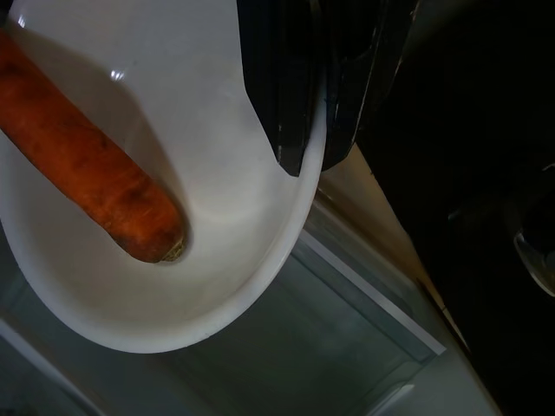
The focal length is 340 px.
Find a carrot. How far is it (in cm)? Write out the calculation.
Position in the image: (93, 172)
Endpoints: (50, 181), (101, 131)
Apparent size = √((101 − 50)² + (181 − 131)²) = 71 px
True size ≈ 2.7 cm
Distance from the camera = focal length × true size / apparent size = 340 × 2.7 / 71 = 12.9 cm
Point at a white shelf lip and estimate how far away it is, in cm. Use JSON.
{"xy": [395, 312], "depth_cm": 38.4}
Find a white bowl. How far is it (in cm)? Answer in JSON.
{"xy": [151, 68], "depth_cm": 14.7}
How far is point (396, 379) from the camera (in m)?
0.397
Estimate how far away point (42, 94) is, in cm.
13.1
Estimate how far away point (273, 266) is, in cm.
8.5
